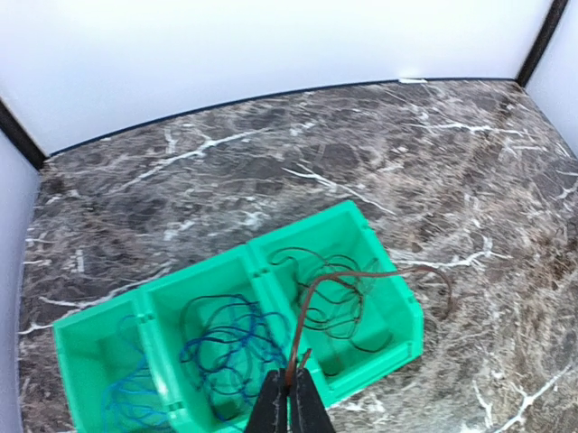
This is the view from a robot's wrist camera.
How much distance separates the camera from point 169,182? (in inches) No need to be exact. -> 18
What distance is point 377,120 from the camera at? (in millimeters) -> 496
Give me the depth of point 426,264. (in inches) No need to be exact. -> 14
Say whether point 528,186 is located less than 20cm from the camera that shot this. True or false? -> False
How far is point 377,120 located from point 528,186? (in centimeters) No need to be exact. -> 30
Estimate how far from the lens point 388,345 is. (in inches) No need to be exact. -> 12
